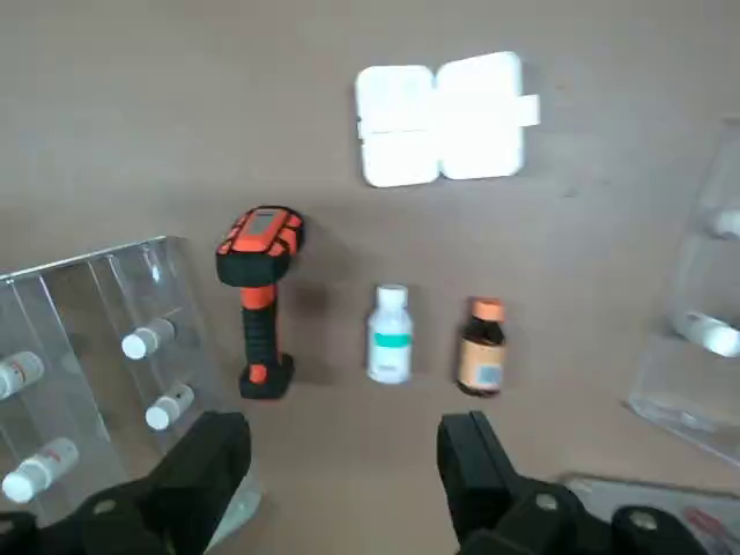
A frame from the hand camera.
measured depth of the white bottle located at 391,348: 18.2 inches
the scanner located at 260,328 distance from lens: 17.3 inches
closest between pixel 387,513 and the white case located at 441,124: The white case located at 441,124
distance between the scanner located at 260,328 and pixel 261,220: 4.3 inches
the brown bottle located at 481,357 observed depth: 18.0 inches
